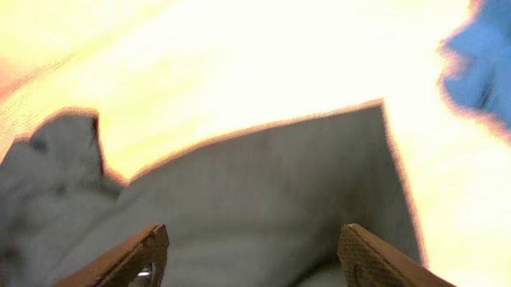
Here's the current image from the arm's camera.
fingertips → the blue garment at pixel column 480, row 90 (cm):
24.2
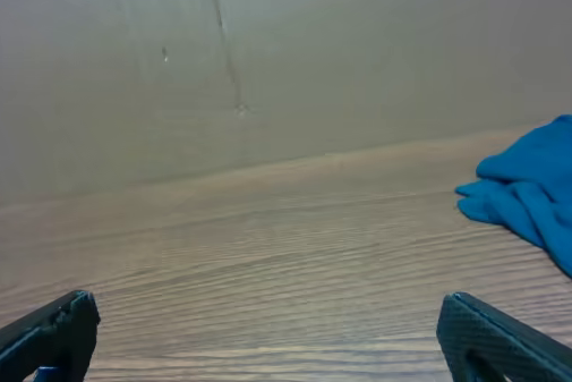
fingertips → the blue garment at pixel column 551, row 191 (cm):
41.3
